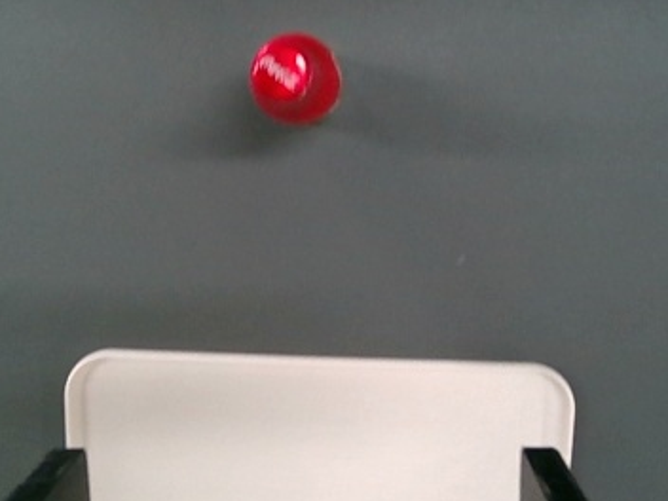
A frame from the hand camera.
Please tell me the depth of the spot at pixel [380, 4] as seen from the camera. About 50.1 cm
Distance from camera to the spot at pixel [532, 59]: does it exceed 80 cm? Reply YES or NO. NO
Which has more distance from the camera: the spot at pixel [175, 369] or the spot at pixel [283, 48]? The spot at pixel [175, 369]
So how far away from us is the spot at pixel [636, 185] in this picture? About 52.3 cm
